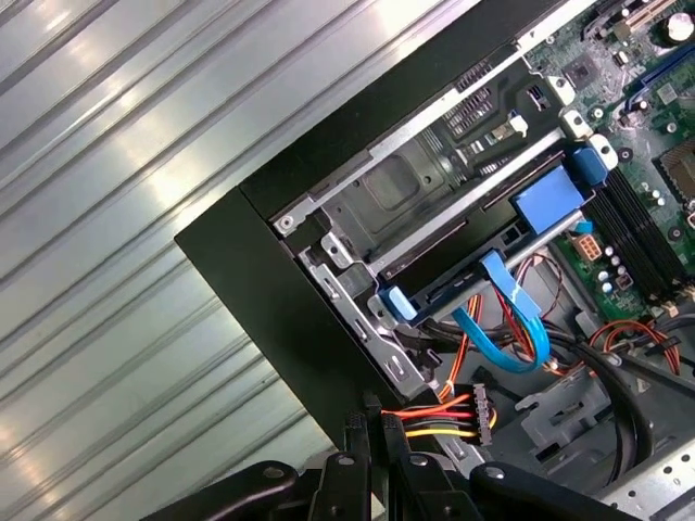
Question: how far away is the spot at (51, 17) from the camera in this shot
[1] 33.2 cm [2] 21.9 cm
Answer: [1] 33.2 cm

Question: Which one is deeper in the image, the spot at (387, 304) or the spot at (621, 106)?
[1] the spot at (621, 106) [2] the spot at (387, 304)
Answer: [1] the spot at (621, 106)

Question: how far away is the spot at (558, 304) from the camera in this shot
[1] 35.2 cm [2] 71.5 cm [3] 17.4 cm
Answer: [1] 35.2 cm

Question: How far does the camera sit from the spot at (11, 384)?
[1] 82.1 cm [2] 36.4 cm [3] 24.2 cm [4] 54.6 cm
Answer: [2] 36.4 cm

Question: Which object has the greater depth, the spot at (451, 85) or the spot at (649, 137)?
[1] the spot at (649, 137) [2] the spot at (451, 85)
Answer: [1] the spot at (649, 137)

Question: Next, the distance between the spot at (649, 137) and the spot at (51, 17).
[1] 47.4 cm [2] 28.2 cm [3] 79.6 cm [4] 16.8 cm
Answer: [1] 47.4 cm

